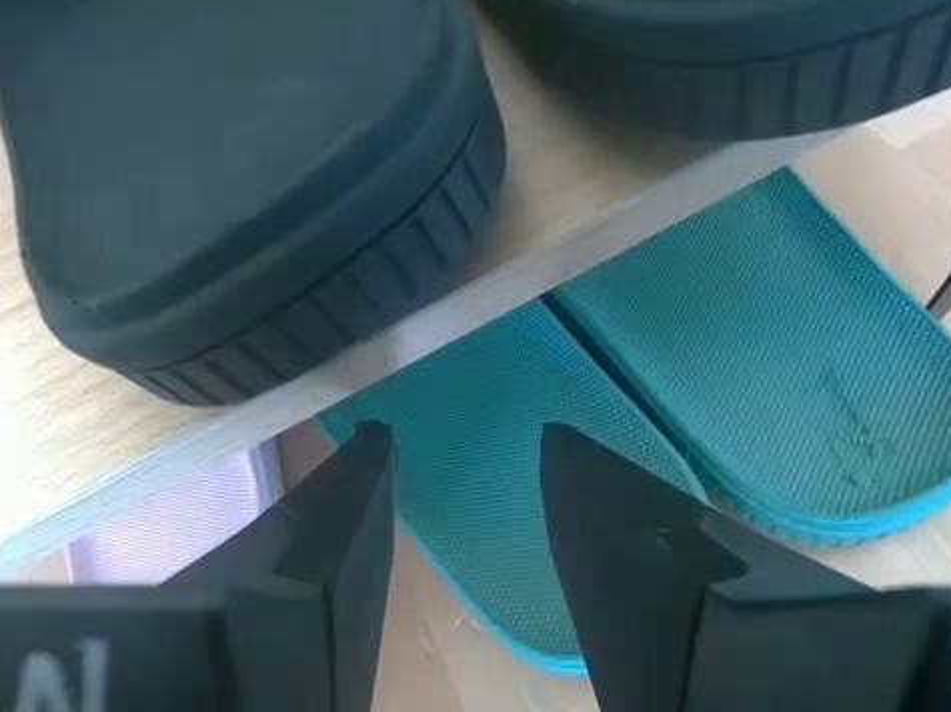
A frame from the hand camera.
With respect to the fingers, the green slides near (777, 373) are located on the right.
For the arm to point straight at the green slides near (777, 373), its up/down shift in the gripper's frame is 21 mm down.
